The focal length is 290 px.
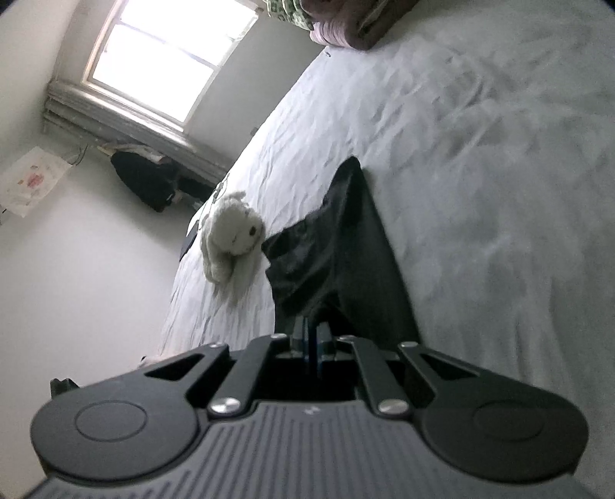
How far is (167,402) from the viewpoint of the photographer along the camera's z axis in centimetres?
5.3

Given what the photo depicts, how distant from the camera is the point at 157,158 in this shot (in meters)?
2.131

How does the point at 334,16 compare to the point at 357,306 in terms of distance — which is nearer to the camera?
the point at 357,306

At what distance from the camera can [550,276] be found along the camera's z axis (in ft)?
0.483

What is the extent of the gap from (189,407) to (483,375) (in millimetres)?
74

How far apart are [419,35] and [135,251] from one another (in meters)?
2.287

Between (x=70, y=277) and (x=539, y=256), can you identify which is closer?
(x=539, y=256)

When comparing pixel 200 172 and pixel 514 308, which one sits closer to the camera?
pixel 514 308

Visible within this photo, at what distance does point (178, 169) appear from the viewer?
231.8 centimetres

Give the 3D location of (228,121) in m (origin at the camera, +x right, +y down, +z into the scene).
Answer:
(-0.717, -1.166, 2.231)

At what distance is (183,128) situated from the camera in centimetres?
224.6

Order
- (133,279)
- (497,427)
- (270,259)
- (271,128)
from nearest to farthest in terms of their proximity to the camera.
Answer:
1. (497,427)
2. (270,259)
3. (271,128)
4. (133,279)

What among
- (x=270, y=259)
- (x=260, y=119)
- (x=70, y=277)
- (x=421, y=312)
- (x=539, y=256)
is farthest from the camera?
(x=260, y=119)

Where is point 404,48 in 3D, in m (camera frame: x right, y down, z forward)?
(0.198, -0.436, 0.466)

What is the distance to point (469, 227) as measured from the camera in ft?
0.739

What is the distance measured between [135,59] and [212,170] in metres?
1.388

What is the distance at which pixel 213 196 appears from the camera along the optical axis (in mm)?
1553

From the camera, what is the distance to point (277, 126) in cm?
104.1

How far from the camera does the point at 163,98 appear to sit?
6.893 feet

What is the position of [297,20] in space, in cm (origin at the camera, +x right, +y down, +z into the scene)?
(-4.4, -78.2, 71.7)

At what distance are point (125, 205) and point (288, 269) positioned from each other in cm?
238.5

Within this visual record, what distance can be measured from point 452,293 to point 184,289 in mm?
1213

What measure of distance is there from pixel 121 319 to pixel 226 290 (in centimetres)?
147.2
